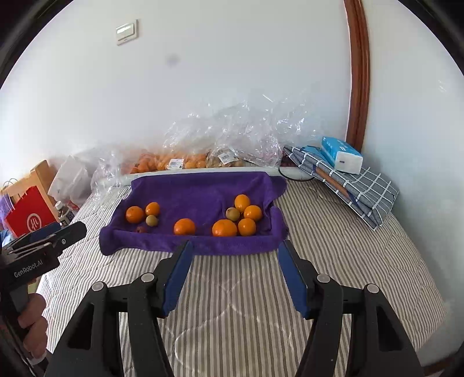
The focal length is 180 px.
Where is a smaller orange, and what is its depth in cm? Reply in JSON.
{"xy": [247, 227], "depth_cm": 29.9}
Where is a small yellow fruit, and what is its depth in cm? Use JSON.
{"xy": [232, 214], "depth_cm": 33.3}
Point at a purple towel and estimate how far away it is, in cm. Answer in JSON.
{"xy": [199, 197], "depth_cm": 41.2}
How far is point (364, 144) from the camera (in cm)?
52.5
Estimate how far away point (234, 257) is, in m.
0.287
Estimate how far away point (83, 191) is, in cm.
52.0
